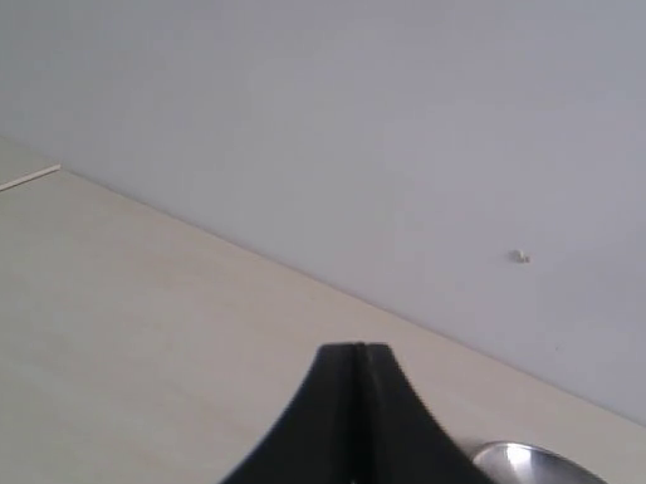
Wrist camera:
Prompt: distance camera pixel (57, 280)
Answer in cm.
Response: 53.4 cm

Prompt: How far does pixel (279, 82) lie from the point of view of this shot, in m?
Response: 0.649 m

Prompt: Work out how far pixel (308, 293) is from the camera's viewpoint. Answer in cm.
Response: 69.5 cm

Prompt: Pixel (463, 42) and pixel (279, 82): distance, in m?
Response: 0.192 m

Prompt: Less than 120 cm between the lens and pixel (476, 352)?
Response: Yep

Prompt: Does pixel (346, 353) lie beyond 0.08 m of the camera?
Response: Yep

